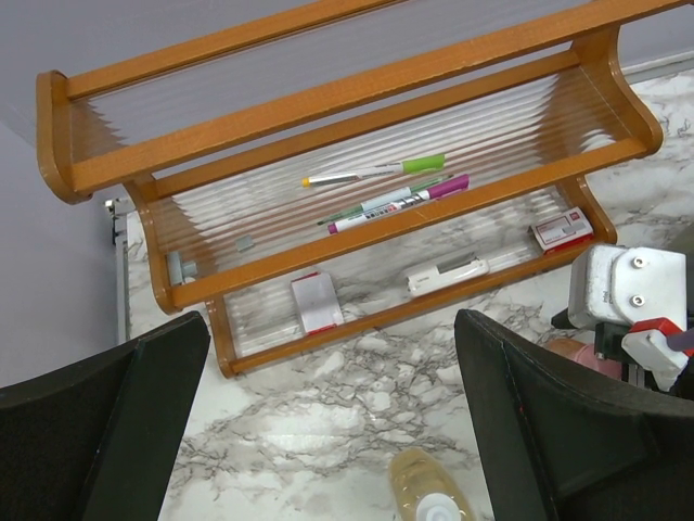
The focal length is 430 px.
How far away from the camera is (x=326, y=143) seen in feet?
1.442

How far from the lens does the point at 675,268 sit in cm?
20.3

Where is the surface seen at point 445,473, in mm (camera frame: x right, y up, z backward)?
(74, -162, -331)

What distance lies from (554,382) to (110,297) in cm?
64.1

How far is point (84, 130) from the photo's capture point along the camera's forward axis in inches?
11.74

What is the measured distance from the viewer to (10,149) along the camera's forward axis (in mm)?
482

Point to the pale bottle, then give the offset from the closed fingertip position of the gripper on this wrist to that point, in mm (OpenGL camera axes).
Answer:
[431, 494], offset (62, -139, -142)

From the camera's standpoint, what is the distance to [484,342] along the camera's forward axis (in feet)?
0.391

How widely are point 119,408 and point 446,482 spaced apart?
28.9cm

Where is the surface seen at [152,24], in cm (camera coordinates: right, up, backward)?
(-20.2, 24.5, -42.6)

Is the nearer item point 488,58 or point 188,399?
point 188,399

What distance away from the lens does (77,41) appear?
424 mm

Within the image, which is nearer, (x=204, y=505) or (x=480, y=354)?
(x=480, y=354)

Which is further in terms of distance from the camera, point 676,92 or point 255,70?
point 676,92

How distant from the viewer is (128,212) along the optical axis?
0.638 metres

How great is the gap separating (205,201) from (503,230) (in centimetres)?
37.0

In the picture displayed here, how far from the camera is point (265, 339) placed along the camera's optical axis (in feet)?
1.731

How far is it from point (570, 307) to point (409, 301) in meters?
0.305
